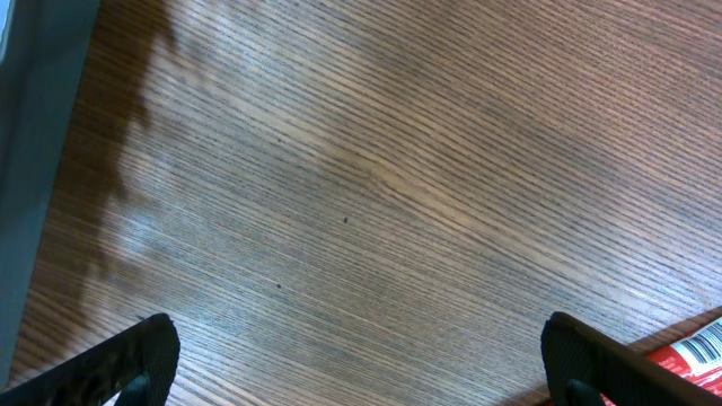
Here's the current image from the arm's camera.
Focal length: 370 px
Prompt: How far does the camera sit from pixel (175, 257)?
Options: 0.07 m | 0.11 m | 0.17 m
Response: 0.17 m

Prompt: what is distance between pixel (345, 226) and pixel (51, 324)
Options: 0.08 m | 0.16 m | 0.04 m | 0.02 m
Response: 0.16 m

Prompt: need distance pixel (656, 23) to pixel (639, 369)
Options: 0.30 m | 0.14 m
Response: 0.14 m

